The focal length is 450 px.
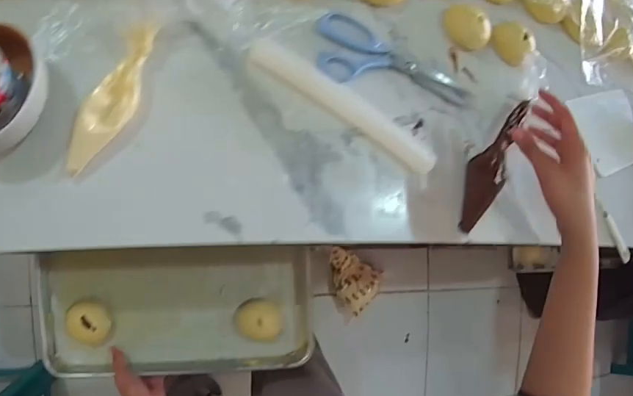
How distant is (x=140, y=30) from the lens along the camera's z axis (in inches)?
15.91

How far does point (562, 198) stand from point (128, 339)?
582 mm

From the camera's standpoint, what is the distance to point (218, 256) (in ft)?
2.094

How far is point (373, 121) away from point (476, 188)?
0.137m

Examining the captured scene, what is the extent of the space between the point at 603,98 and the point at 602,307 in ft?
2.738

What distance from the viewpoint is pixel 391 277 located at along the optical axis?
133.3 cm

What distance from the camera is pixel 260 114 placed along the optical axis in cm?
46.3

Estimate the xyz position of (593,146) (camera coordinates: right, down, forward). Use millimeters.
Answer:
(411, -95, 580)

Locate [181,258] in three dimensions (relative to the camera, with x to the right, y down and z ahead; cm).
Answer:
(-18.9, 8.3, 61.0)

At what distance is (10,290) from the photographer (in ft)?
3.400

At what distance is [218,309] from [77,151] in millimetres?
324

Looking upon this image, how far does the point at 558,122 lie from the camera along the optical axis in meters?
0.396

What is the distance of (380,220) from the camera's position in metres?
0.486

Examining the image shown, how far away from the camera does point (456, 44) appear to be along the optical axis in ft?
1.751

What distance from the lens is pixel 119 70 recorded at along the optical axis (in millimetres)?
406

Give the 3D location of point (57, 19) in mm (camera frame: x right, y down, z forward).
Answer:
(-272, -212, 413)

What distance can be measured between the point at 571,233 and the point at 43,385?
3.660ft

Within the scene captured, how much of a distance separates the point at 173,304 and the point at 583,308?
0.517m
